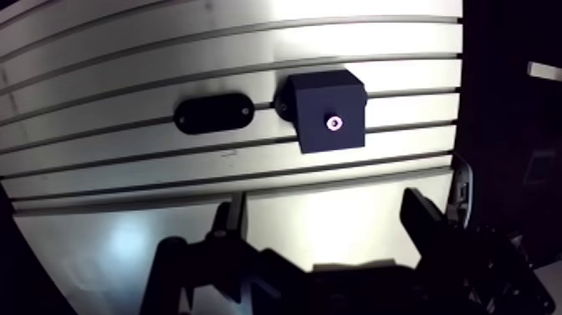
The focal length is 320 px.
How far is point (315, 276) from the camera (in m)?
0.095
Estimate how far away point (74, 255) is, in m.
0.514
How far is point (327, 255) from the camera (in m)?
0.518
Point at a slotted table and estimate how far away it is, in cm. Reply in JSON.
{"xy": [126, 76], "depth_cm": 37.9}
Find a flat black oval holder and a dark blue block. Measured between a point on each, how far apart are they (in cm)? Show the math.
Flat black oval holder: pixel (215, 115), depth ≈ 39.1 cm
Dark blue block: pixel (326, 110), depth ≈ 33.4 cm
Offset across the image ≈ 12.7 cm
Depth offset = 39.1 − 33.4 = 5.7 cm
Total distance = √(offset across the image² + depth offset²) = √(12.7² + 5.7²) = 13.9 cm
